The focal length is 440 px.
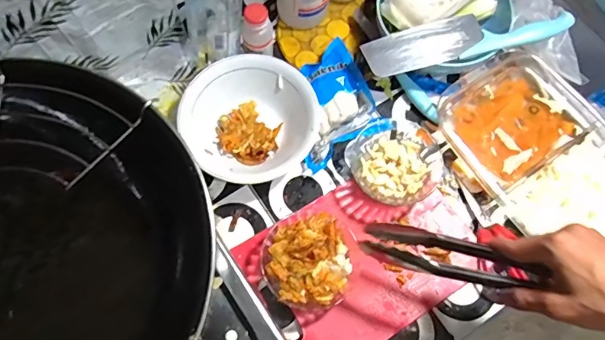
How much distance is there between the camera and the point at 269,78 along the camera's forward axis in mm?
567

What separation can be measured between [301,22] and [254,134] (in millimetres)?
188

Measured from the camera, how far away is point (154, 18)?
0.535 m

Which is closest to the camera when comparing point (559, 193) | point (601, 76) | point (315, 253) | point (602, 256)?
point (602, 256)

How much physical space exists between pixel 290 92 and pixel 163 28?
180 millimetres

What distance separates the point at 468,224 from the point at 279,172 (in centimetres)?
24.6

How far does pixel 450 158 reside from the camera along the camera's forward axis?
22.71 inches

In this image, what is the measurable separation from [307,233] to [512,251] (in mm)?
201

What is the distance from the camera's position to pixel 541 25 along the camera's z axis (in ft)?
1.776

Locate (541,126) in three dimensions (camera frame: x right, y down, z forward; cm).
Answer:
(31.0, -5.6, 56.8)

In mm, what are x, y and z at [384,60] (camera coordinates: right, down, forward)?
(102, -137, 548)

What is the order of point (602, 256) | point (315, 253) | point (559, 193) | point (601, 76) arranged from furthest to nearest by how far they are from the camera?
point (601, 76) > point (559, 193) > point (315, 253) > point (602, 256)

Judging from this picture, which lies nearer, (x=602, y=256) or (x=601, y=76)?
(x=602, y=256)

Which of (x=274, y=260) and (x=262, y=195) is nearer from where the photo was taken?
(x=274, y=260)

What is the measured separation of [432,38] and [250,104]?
0.247 metres

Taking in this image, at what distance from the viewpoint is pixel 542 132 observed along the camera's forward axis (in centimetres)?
56.6

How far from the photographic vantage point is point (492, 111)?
576 millimetres

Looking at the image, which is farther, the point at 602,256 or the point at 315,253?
the point at 315,253

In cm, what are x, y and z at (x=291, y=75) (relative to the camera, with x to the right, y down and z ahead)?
(-1.4, -12.0, 55.5)

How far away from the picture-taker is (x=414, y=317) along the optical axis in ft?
1.655

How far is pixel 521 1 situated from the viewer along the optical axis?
615mm

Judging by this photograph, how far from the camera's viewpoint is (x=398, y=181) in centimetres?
53.7

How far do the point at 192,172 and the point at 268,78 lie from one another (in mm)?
272
